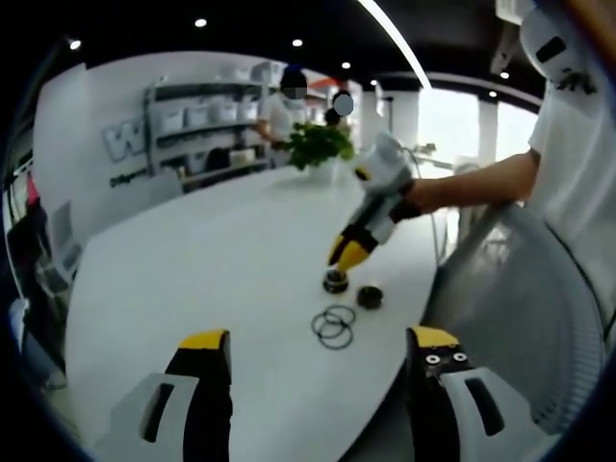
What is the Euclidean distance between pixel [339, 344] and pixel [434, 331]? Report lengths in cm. About 16.6 centimeters.
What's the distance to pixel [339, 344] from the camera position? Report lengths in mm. About 231 millimeters.
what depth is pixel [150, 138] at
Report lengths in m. About 1.612 meters.
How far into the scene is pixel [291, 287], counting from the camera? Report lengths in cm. About 33.0 centimeters.
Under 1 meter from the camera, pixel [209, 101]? No.
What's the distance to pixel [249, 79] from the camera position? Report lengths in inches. About 81.7 inches.
